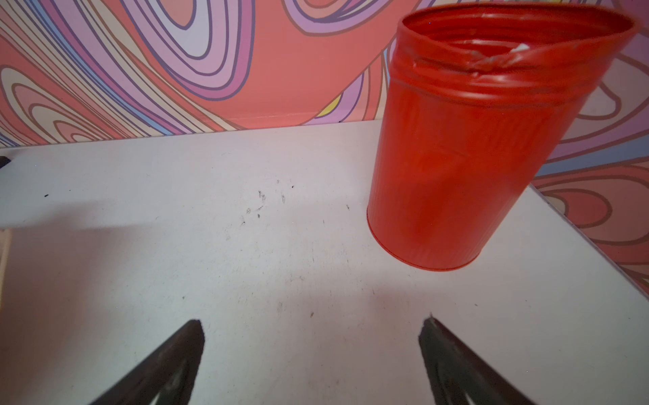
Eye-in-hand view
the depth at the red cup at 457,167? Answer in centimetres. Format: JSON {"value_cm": 12.6}
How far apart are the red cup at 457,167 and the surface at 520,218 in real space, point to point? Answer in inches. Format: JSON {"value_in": 6.2}
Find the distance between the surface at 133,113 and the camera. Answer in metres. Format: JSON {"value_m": 0.398}
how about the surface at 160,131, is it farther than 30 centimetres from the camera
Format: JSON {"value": true}
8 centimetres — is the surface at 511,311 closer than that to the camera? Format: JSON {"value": false}
